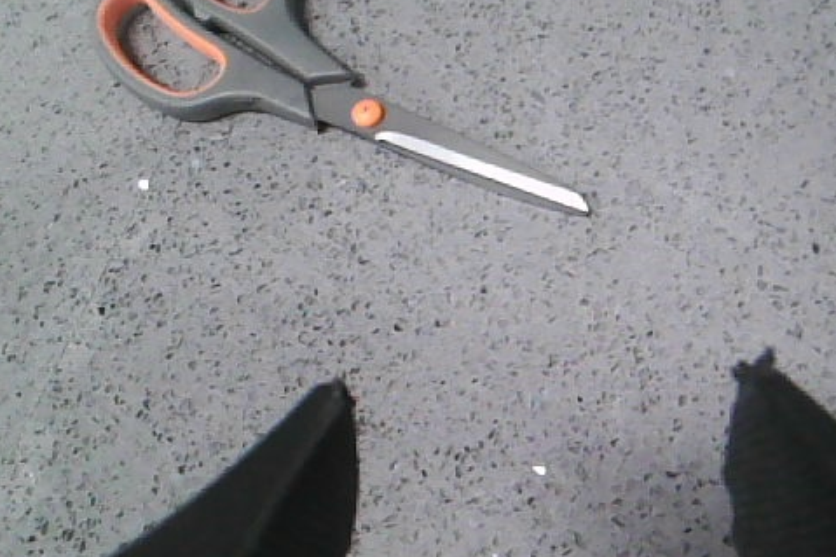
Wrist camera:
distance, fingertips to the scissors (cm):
21
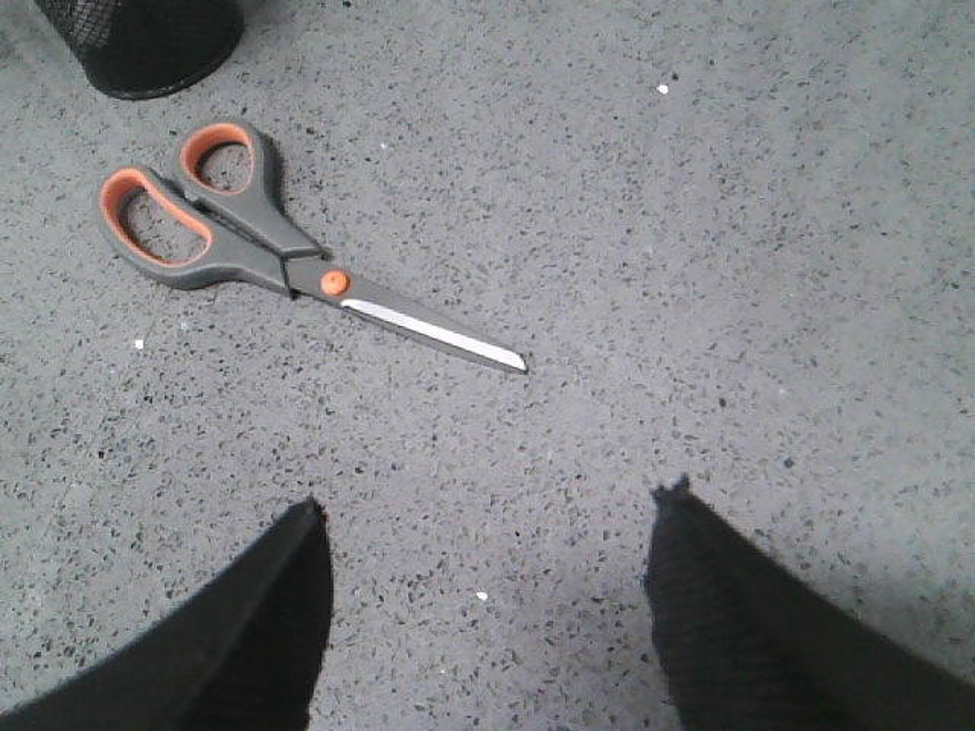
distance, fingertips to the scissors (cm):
21
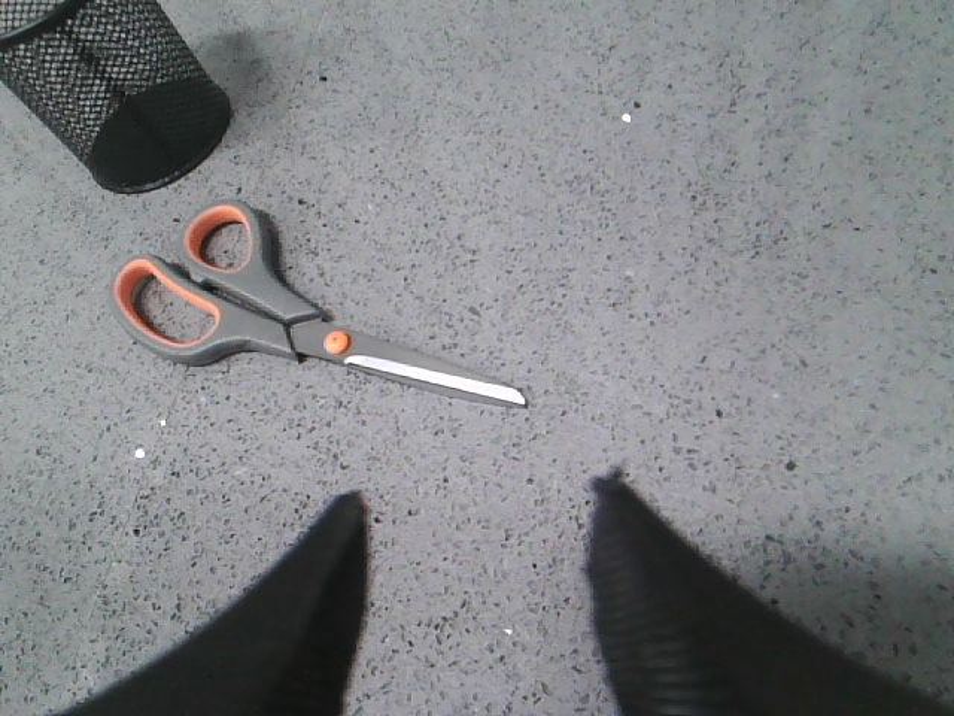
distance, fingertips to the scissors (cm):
22
